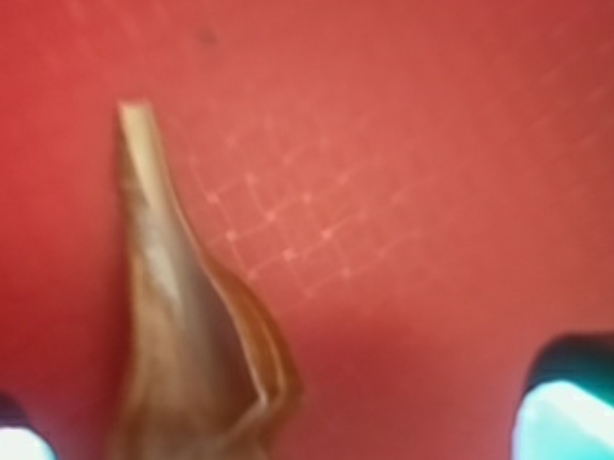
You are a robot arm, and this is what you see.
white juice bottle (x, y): Not found.
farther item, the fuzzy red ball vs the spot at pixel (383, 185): Not in the image.
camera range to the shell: 0.093 meters.
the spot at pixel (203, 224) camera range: 0.118 meters.
